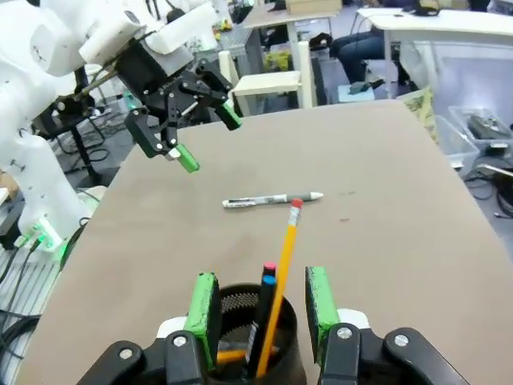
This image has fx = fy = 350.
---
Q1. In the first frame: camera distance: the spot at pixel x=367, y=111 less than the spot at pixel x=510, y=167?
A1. Yes

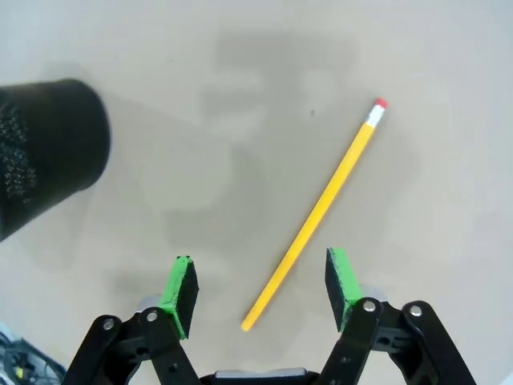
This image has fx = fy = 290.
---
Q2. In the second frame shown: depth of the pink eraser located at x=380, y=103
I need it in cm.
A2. 15.1 centimeters

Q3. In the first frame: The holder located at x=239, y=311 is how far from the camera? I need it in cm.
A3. 26.1 centimeters

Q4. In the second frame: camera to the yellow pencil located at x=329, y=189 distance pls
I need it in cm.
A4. 17.0 centimeters

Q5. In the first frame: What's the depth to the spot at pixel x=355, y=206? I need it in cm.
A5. 44.2 centimeters

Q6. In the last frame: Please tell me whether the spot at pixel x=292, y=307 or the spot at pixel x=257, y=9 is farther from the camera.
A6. The spot at pixel x=292, y=307

